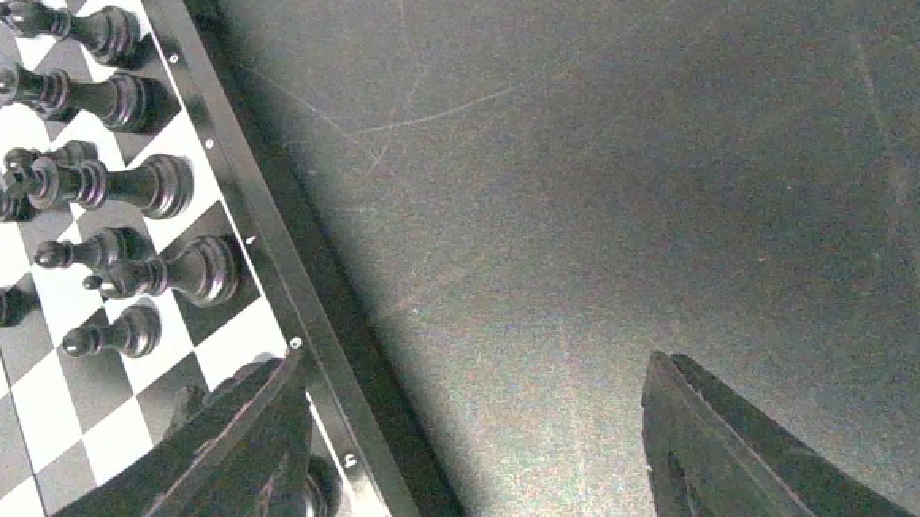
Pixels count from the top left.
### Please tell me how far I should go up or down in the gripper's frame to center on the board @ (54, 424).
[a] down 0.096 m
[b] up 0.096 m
[a] down 0.096 m

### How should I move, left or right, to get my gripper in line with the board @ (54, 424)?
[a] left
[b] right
[a] left

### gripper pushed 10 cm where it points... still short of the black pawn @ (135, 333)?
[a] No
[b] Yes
[a] No

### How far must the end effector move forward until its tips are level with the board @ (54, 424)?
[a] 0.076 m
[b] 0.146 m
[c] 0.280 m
[a] 0.076 m

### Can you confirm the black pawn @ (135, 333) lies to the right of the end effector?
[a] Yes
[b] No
[b] No

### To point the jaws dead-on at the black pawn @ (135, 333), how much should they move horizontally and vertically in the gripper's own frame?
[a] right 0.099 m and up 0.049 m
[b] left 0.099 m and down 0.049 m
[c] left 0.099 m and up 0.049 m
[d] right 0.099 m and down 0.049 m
[b] left 0.099 m and down 0.049 m

